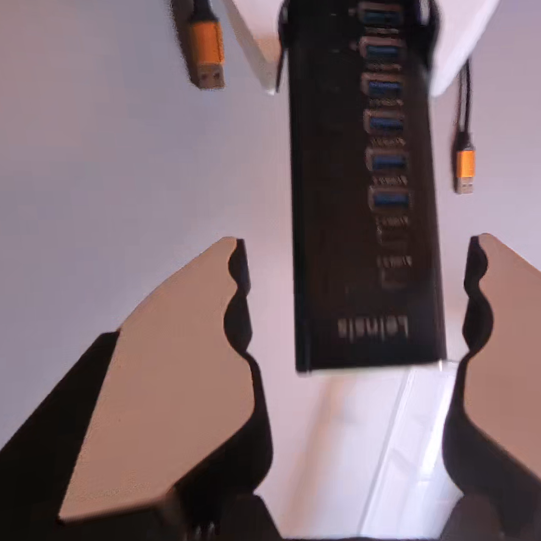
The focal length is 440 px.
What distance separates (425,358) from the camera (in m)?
0.135

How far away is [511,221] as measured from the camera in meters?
0.309

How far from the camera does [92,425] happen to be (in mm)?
78

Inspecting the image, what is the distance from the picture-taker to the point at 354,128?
146mm

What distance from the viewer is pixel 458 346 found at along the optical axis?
0.311 metres

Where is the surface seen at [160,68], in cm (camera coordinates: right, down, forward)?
(-4.7, -9.4, 22.0)

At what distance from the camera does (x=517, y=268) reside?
3.87 inches

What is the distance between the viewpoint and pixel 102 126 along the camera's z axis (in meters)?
0.217

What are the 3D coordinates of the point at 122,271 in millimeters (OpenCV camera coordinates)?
(-65, 0, 230)

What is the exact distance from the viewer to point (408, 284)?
0.453 ft

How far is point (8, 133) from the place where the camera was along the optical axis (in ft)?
0.681
